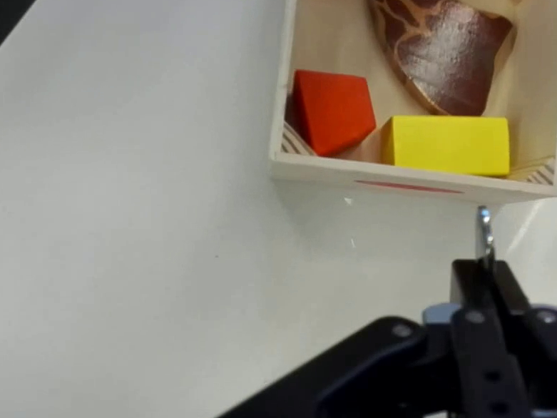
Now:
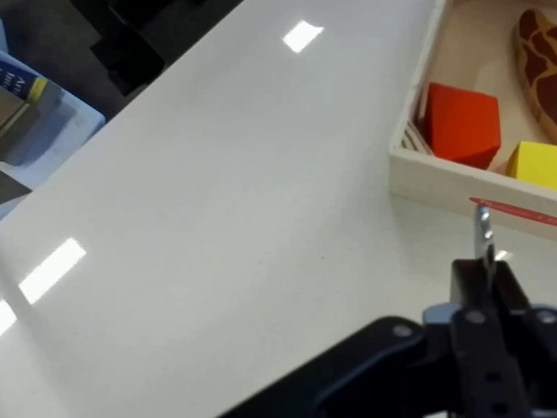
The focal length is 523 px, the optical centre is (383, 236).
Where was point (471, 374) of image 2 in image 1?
on the gripper
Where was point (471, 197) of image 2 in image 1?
[356, 180]
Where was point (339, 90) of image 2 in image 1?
[196, 76]
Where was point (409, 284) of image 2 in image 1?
[310, 265]
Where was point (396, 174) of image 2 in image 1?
[279, 169]
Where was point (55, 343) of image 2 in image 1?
out of view
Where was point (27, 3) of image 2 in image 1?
out of view
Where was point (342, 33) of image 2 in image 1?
[184, 8]
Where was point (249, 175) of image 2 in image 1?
[116, 185]
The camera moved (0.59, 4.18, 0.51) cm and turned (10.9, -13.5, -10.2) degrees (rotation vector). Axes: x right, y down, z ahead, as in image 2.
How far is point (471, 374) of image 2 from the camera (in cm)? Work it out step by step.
In image 1: it moves with the camera, so can't triangulate
Estimated depth ~ 9.8 cm
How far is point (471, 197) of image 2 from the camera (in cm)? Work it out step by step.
In image 1: (356, 180)
Lens distortion: small
Corrected for the turn = (356, 180) rotated by (-10.9, 13.5, 10.2) degrees = (482, 287)
Parallax in y = 287 - 197 = 90 px
Pixels from centre = 287 - 236 = 51 px
Depth = (focal length * move down - pixels from centre * move ahead) / parallax = (523 * 4.18 - 51 * 0.51) / 90 = (2186.14 - 26.01) / 90 = 2160.13 / 90 = 24.0 cm
